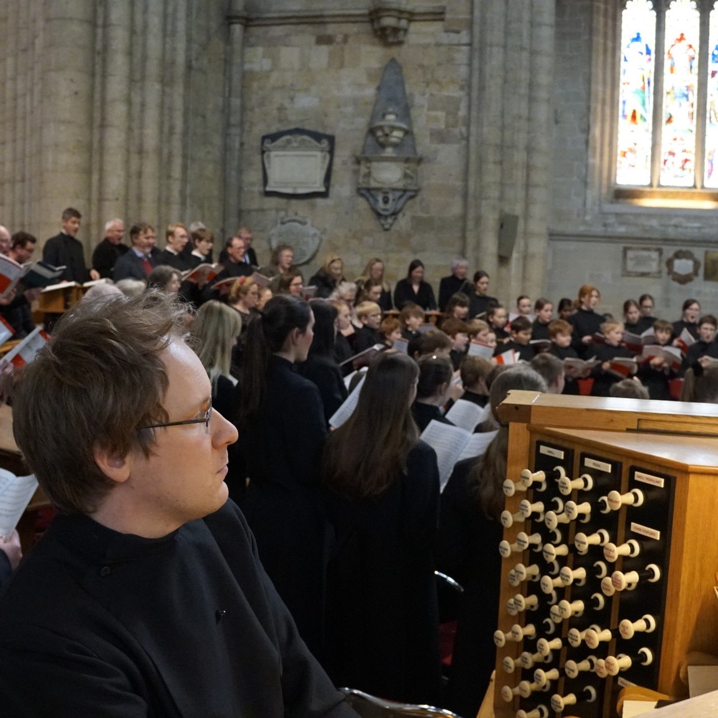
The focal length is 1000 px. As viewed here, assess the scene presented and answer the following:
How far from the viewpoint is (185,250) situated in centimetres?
958

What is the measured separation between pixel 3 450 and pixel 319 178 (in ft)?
36.0

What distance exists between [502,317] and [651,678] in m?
8.13

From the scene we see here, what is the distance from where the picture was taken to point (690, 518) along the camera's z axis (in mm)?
1877

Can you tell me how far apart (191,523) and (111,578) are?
24 cm

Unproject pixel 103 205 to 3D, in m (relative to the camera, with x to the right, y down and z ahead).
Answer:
(-3.04, -1.83, 11.95)

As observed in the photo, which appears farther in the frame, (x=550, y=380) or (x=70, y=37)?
(x=70, y=37)

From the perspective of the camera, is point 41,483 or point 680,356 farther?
point 680,356

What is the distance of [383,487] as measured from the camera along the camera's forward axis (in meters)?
3.48

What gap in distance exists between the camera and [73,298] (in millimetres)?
7426

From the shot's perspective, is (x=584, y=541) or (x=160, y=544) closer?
(x=160, y=544)

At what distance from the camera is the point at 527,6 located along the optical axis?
1363 centimetres

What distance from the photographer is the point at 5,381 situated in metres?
3.85

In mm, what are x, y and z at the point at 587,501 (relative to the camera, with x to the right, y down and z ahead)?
(485, 303, 2129)

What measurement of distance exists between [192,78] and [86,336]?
12.9m

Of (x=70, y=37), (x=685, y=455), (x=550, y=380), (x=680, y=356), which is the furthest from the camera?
(x=70, y=37)

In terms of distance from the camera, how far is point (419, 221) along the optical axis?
13984 millimetres

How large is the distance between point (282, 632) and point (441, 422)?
2290mm

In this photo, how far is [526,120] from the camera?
13.7 m

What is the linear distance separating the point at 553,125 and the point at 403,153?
292 centimetres

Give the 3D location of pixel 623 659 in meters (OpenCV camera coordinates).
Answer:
(0.52, 0.59, 1.98)

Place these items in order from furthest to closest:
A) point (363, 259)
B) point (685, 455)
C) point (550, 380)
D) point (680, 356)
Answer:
1. point (363, 259)
2. point (680, 356)
3. point (550, 380)
4. point (685, 455)

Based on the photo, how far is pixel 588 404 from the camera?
7.64 feet
